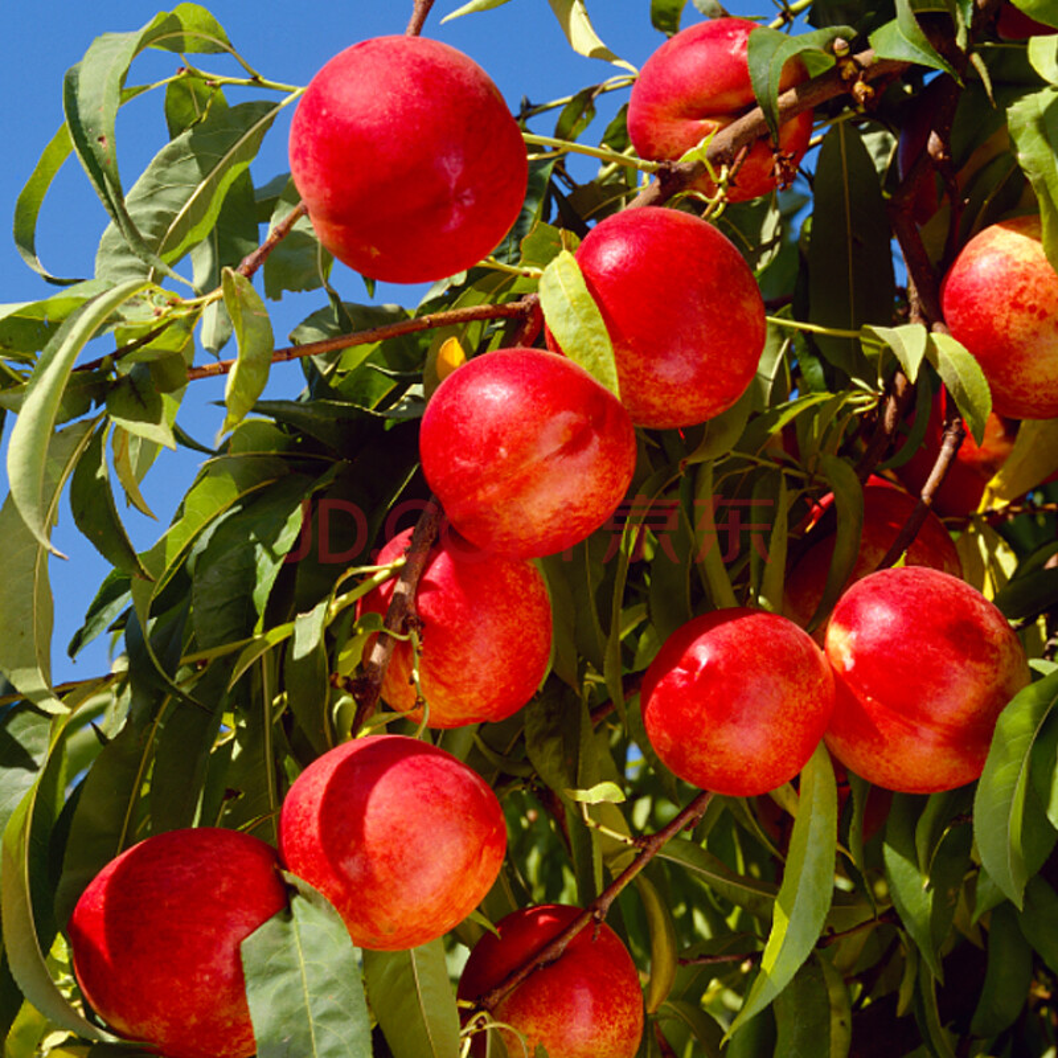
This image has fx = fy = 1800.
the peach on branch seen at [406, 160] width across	2.8 inches
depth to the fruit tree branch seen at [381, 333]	21.5 inches
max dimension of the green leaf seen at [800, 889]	3.7 inches
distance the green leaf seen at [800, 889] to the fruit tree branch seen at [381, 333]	8.5 inches
